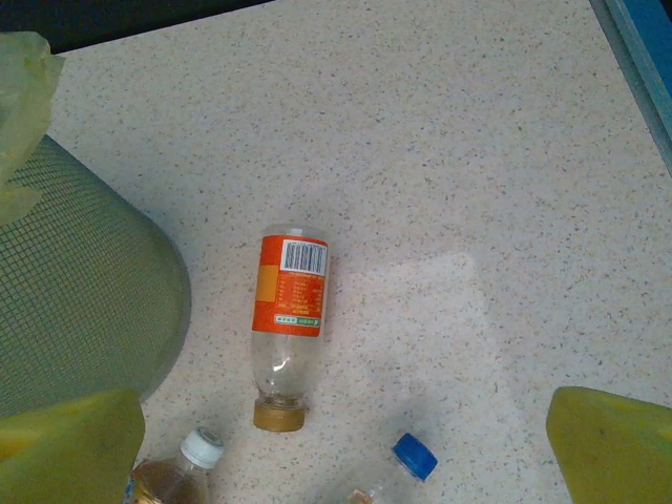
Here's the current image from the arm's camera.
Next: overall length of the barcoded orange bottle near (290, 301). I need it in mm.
156 millimeters
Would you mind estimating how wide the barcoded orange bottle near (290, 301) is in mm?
52 millimeters
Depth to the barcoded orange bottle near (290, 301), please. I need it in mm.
309 millimeters
